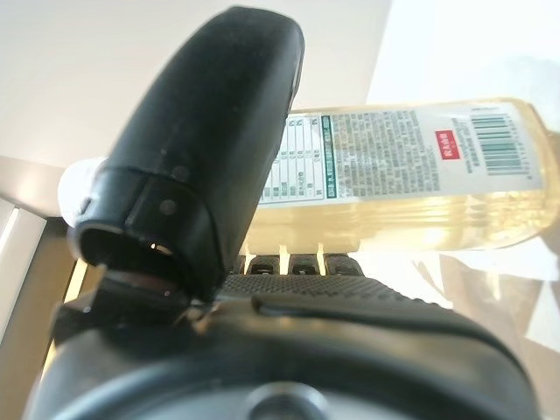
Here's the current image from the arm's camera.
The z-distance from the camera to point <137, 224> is 0.05 meters.
